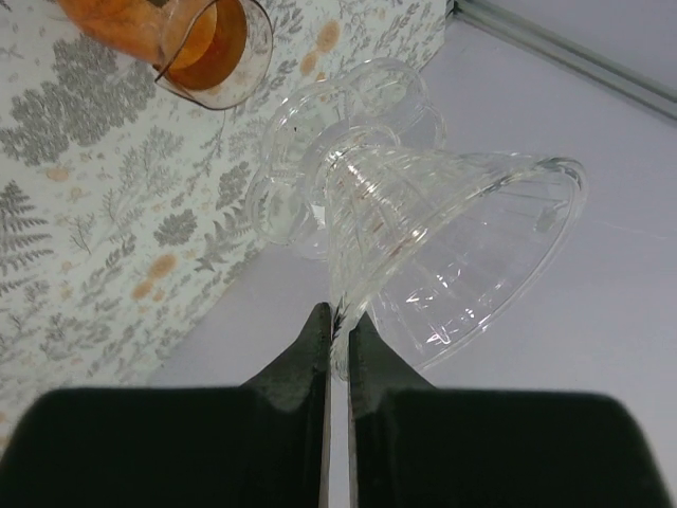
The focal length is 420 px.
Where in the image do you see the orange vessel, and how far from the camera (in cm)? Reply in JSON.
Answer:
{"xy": [201, 42], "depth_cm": 29.6}

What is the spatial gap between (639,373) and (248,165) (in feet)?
1.932

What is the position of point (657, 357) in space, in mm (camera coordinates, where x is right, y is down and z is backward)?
(420, 132, -546)

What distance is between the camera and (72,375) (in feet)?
1.760

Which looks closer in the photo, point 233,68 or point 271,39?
point 233,68

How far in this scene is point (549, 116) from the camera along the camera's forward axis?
67.4 centimetres

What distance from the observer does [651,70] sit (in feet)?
2.001

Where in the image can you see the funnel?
(423, 243)

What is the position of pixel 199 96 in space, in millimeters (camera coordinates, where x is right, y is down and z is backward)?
(-98, -111, -282)

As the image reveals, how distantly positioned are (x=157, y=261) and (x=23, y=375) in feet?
0.629

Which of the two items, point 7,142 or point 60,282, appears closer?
point 7,142

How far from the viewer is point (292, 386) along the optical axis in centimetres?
7.4

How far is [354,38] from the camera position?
1.803ft

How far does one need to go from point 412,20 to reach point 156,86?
0.429m

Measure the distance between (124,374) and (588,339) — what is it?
68.1 cm

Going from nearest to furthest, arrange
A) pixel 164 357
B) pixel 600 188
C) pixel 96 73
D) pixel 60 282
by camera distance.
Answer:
pixel 96 73
pixel 60 282
pixel 600 188
pixel 164 357

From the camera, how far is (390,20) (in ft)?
1.927

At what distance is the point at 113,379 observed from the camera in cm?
61.5

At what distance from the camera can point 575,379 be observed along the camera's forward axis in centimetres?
56.2
